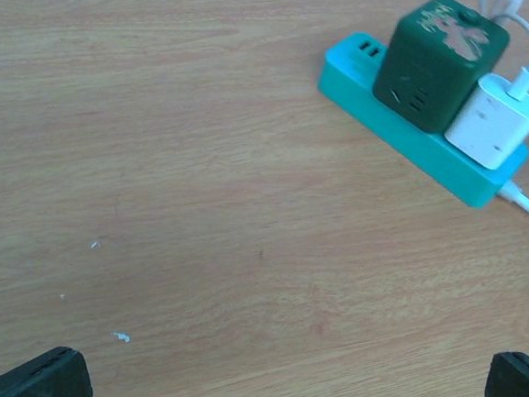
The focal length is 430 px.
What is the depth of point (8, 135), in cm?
28.9
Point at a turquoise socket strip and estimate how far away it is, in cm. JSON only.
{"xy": [351, 65], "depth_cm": 31.8}
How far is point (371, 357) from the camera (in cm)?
24.6
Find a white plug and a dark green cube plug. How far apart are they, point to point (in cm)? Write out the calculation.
White plug: pixel (493, 122), depth ≈ 26.6 cm
Dark green cube plug: pixel (444, 45), depth ≈ 25.4 cm
Offset in the image plane ≈ 5.5 cm
Depth offset = 26.6 - 25.4 = 1.2 cm
Straight-line distance = √(offset in the image plane² + depth offset²) = √(5.5² + 1.2²) = 5.6 cm
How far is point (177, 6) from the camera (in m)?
0.372
